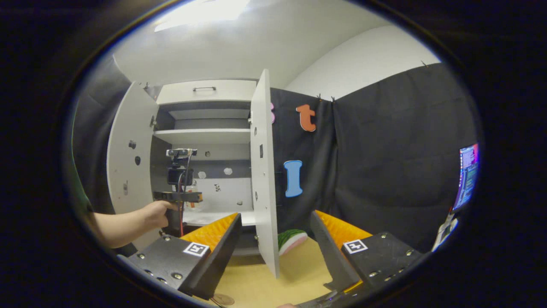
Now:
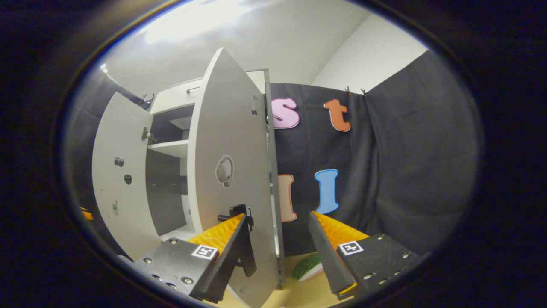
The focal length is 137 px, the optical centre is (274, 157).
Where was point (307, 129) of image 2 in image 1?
[280, 127]
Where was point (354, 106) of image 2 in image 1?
[322, 111]
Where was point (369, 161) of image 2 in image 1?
[329, 157]
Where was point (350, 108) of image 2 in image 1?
[318, 112]
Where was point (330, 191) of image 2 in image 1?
[296, 178]
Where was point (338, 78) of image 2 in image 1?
[311, 85]
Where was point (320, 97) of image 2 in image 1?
[294, 102]
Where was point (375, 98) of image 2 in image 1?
[342, 105]
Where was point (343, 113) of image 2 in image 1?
[311, 116]
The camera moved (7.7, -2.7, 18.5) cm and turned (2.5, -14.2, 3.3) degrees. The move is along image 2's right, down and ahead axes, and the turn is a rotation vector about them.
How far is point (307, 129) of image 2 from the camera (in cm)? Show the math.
Match in image 1: (280, 127)
Lens distortion: small
With the camera's turn undone = (280, 127) rotated by (-2.5, 14.2, -3.3) degrees = (313, 131)
Shift in x = 313 − 307 = 6 px, too small to triangulate
Depth by eye ≈ 84.8 cm
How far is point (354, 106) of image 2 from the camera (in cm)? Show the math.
Match in image 1: (322, 111)
Lens distortion: too large to triangulate
Depth by eye ≈ 94.5 cm
